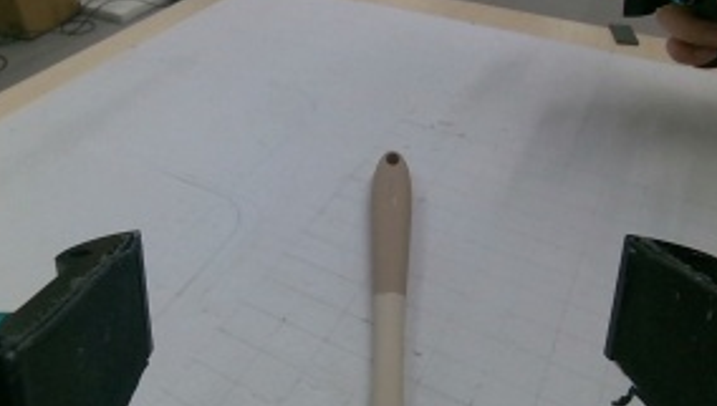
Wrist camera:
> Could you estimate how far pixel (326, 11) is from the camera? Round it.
56 cm
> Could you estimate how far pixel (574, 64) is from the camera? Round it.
49 cm
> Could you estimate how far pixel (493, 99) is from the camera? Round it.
44 cm
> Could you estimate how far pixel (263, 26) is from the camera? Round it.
53 cm
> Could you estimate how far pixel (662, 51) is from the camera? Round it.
53 cm
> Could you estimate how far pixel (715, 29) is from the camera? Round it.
37 cm
